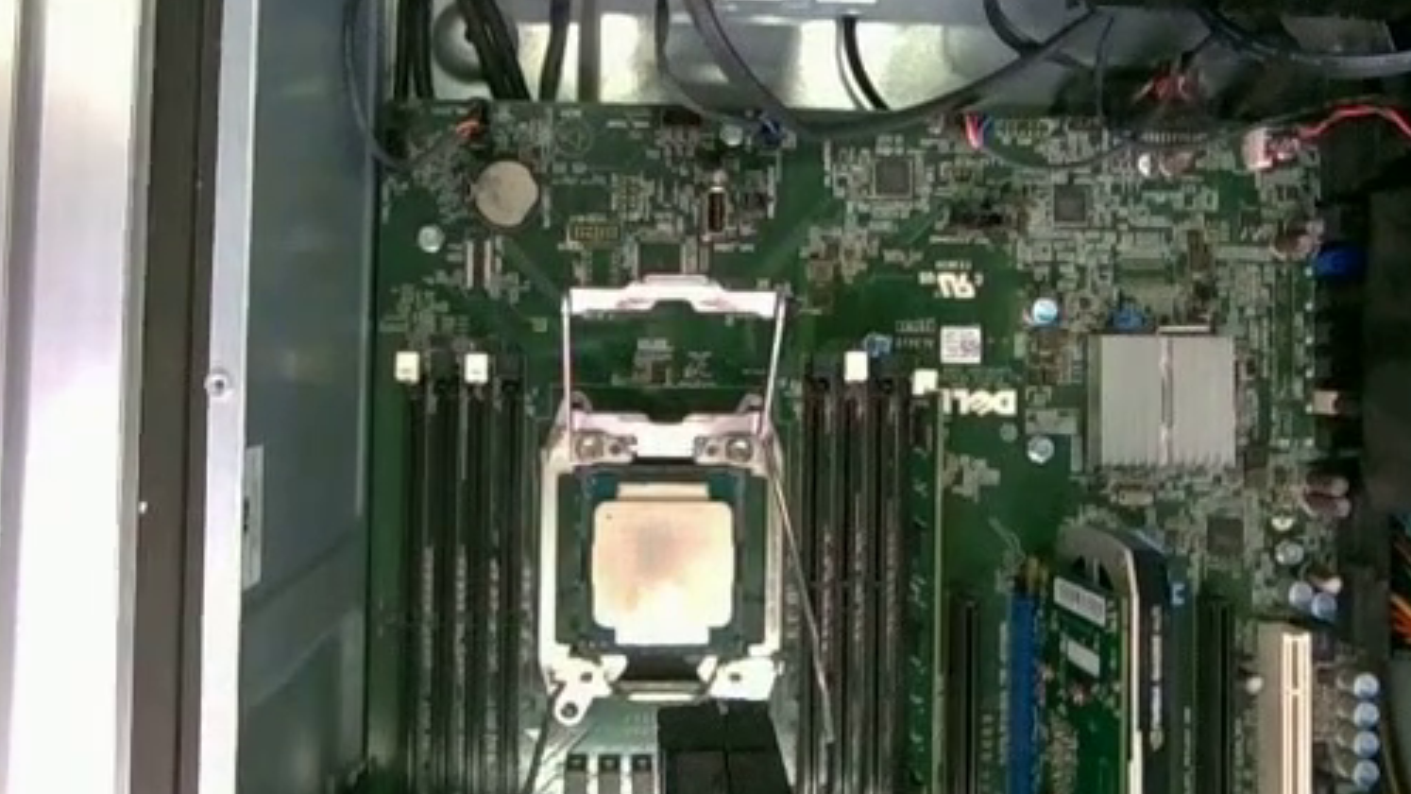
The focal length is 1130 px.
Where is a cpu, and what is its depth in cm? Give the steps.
Pixel: (667, 562)
Opposite edges: (663, 486), (663, 645)
Apparent size = 645 - 486 = 159 px
Real size ≈ 4.8 cm
Distance = focal length * real size / apparent size = 1130 * 4.8 / 159 = 34.1 cm
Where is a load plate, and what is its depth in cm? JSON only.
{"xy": [667, 341], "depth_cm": 35.5}
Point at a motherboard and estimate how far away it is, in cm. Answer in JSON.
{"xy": [1083, 242], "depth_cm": 36.2}
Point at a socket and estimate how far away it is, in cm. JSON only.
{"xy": [570, 466], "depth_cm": 35.1}
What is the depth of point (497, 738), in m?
0.347
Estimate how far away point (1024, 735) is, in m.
0.347
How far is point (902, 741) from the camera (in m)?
0.349
